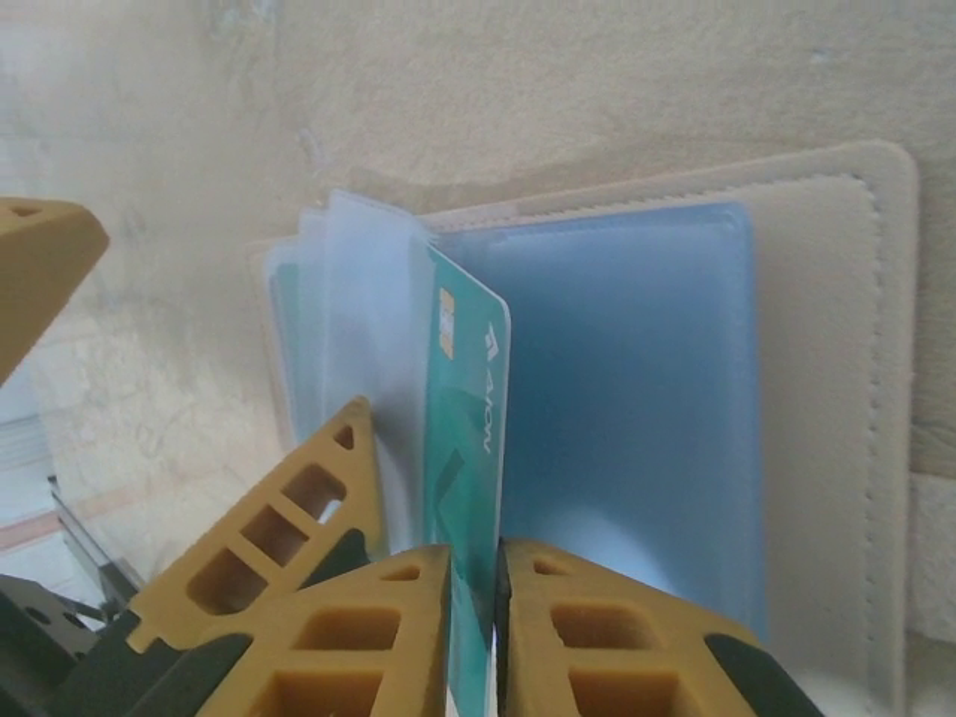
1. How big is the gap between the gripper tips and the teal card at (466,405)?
Distance is 26 mm.
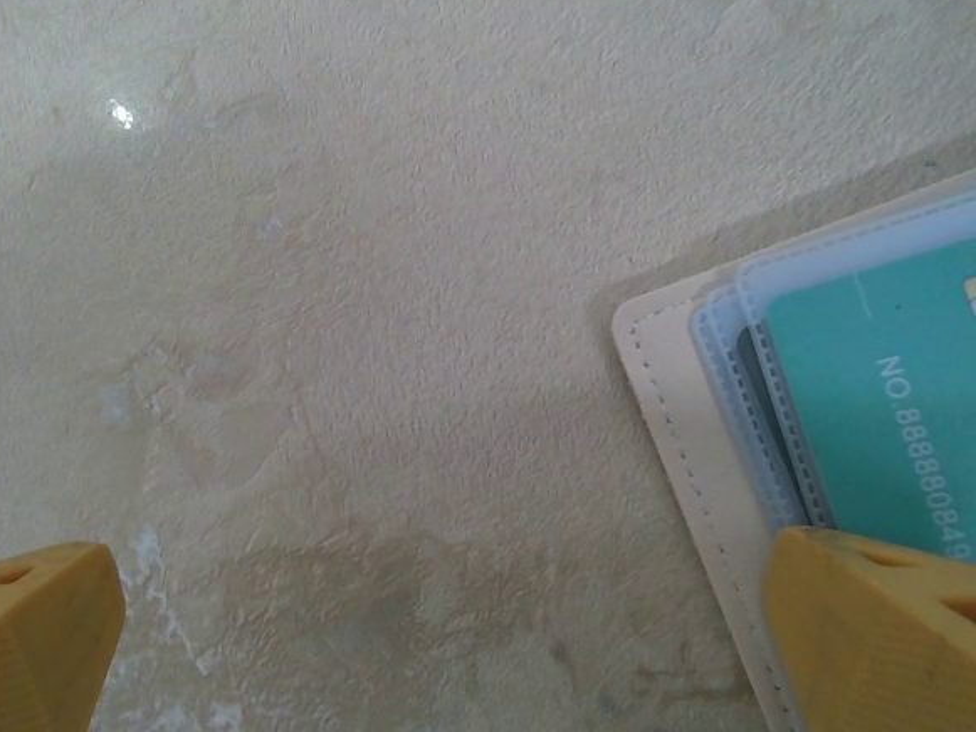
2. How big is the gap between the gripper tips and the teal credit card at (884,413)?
Distance is 65 mm.
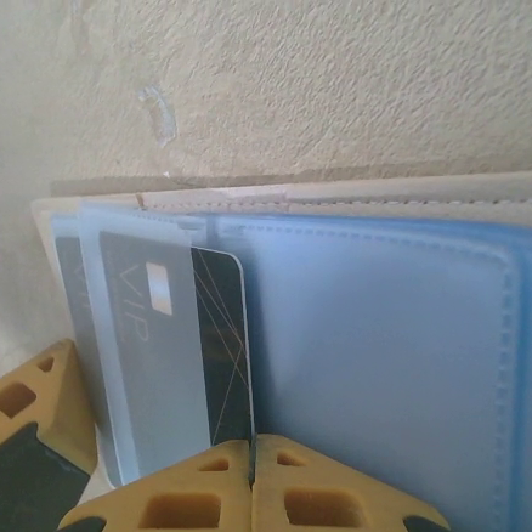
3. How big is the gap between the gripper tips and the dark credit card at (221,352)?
Distance is 22 mm.
